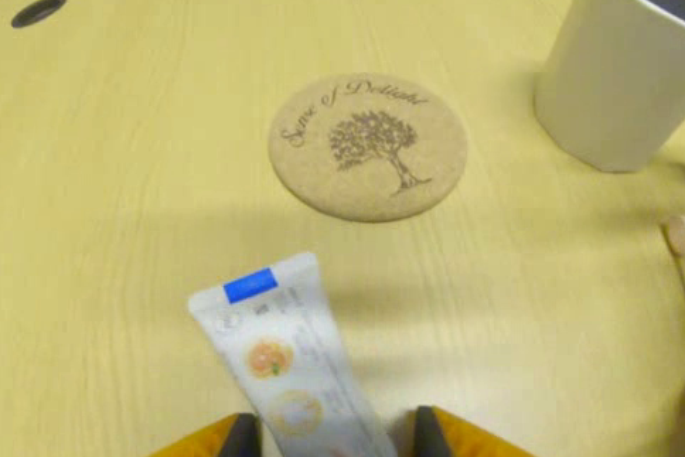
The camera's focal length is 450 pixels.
With scissors working up from the picture's bottom, which of the white ceramic cup or the white plastic toothpaste tube do they reach first?
The white plastic toothpaste tube

Coming at the white plastic toothpaste tube from the side opposite the white ceramic cup: is that the right or left in the camera image?
Left

If the arm reached for the image centre instead of the white ceramic cup, which way would it be off from the white ceramic cup, left or right?
Left

